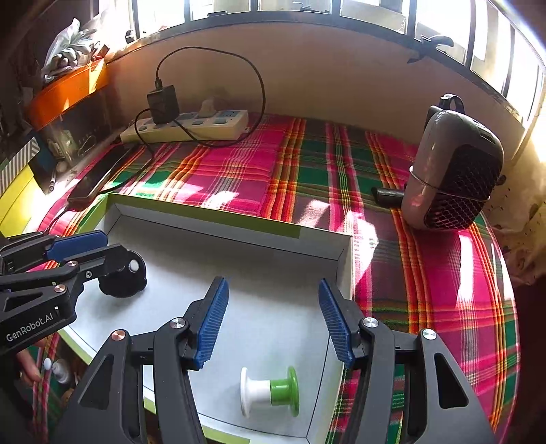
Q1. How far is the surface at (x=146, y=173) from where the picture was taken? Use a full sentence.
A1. The scene depth at the surface at (x=146, y=173) is 25.3 centimetres.

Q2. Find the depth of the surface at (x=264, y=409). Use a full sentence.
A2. The distance between the lens and the surface at (x=264, y=409) is 9.6 centimetres.

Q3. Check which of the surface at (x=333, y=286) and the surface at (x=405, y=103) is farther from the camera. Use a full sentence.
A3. Of the two, the surface at (x=333, y=286) and the surface at (x=405, y=103), the farther is the surface at (x=405, y=103).

